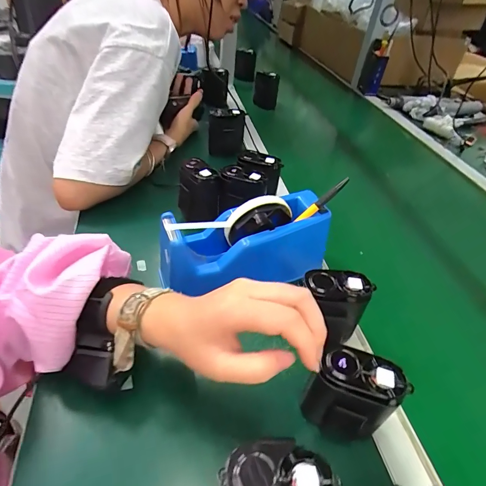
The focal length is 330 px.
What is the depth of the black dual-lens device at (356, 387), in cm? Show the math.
Edge pixels: (390, 361), (321, 433)
True size ≈ 8.4 cm
Apparent size = √((390 − 321)² + (433 − 361)²) = 100 px
Distance from the camera = focal length × true size ÷ apparent size = 330 × 8.4 ÷ 100 = 27.7 cm
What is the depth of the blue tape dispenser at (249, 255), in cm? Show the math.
Edge pixels: (159, 258), (329, 231)
True size ≈ 20.0 cm
Apparent size = √((329 − 159)² + (258 − 231)²) = 172 px
Distance from the camera = focal length × true size ÷ apparent size = 330 × 20.0 ÷ 172 = 38.4 cm
